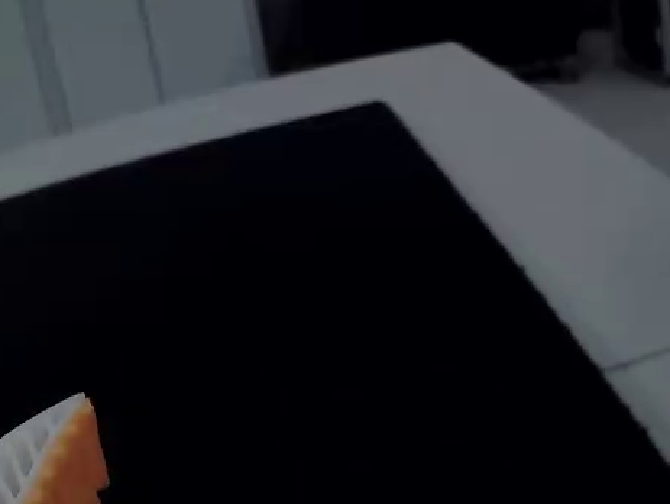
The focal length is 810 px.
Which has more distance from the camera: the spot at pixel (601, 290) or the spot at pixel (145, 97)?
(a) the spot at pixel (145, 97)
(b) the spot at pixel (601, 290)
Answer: a
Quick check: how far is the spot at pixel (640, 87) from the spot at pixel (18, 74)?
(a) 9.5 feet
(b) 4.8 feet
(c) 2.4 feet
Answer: a
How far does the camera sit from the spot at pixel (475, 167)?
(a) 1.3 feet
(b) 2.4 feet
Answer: b
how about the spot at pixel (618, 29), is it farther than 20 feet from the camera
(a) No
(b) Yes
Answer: a
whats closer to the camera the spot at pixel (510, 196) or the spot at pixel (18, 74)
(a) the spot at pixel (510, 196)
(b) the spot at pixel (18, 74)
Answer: a
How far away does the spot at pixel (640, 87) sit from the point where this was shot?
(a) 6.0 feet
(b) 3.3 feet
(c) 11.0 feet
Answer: c
